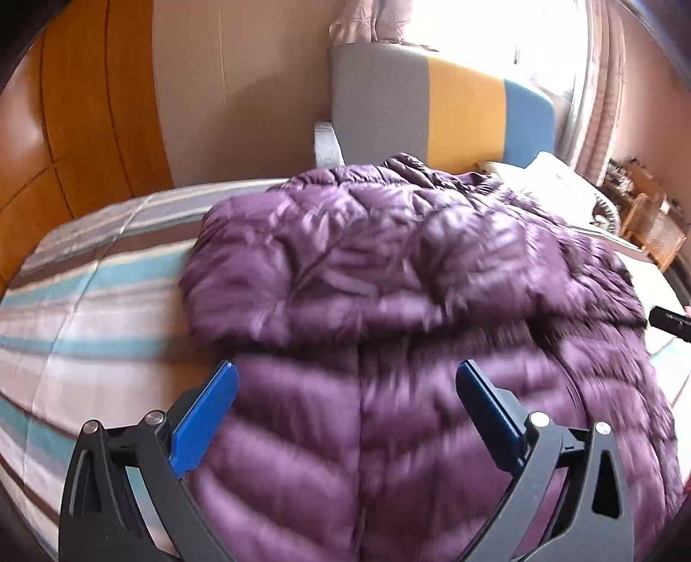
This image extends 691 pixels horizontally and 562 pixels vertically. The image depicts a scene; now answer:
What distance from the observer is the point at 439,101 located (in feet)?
2.61

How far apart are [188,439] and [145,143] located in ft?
4.84

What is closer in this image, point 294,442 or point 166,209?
point 294,442

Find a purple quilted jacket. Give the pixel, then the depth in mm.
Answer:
[410, 268], 157 mm

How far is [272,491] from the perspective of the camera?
84mm

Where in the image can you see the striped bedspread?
(87, 329)

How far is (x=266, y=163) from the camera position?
48.46 inches

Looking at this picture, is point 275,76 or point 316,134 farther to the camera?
point 275,76

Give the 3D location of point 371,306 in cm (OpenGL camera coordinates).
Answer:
(1.4, -0.9, -14.3)

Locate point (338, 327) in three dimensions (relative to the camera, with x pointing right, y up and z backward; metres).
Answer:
(-0.004, -0.020, -0.138)

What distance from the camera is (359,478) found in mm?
92

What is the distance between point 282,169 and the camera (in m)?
1.26

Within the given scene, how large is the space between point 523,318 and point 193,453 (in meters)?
0.19

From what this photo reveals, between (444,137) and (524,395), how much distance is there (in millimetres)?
1055

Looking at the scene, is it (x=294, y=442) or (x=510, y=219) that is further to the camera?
(x=510, y=219)

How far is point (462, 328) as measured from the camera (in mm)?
143

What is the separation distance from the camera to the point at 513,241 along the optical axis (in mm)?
161

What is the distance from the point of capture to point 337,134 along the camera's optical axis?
2.834ft

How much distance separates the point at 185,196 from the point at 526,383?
17.36 inches
